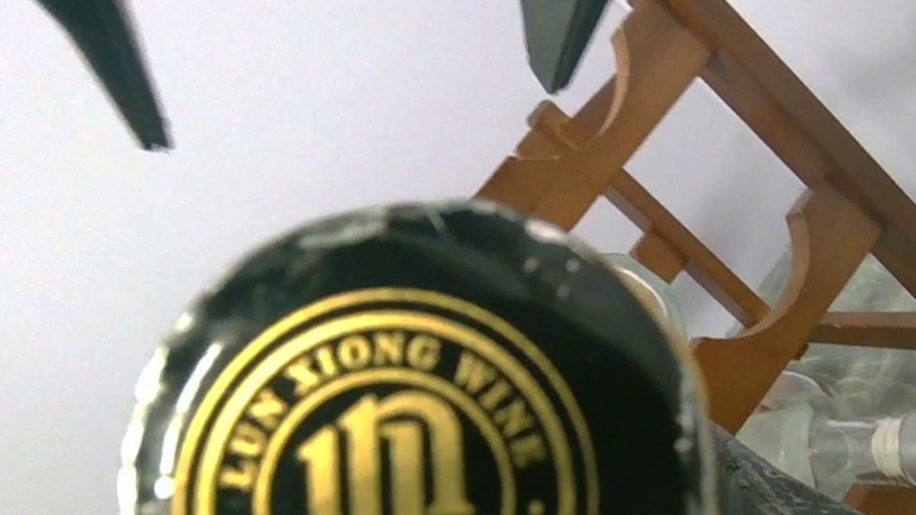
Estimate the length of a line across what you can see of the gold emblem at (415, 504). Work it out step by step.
True size ≈ 4.0 cm
Opposite edges: (172, 504), (596, 504)
Apparent size = 596 - 172 = 424 px
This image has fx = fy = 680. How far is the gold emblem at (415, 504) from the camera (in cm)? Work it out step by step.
Depth = focal length * true size / apparent size = 680 * 4.0 / 424 = 6.4 cm
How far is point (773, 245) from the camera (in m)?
0.689
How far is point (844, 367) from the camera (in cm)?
46.0
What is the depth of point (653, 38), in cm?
27.6
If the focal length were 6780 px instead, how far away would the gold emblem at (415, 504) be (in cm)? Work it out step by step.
Depth = focal length * true size / apparent size = 6780 * 4.0 / 424 = 64.0 cm
